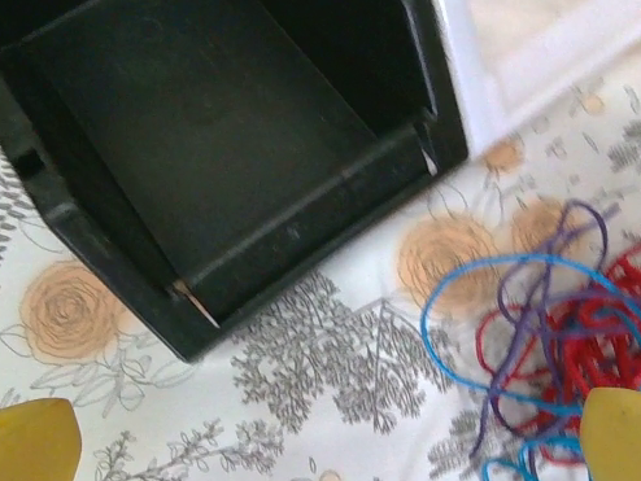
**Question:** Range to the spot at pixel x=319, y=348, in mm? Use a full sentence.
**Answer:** From where the picture was taken, the spot at pixel x=319, y=348 is about 190 millimetres away.

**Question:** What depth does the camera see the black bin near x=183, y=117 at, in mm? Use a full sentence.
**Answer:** The black bin near x=183, y=117 is at a depth of 212 millimetres.

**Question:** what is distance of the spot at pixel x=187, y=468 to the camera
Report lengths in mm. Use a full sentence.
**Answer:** The range from the camera to the spot at pixel x=187, y=468 is 178 millimetres.

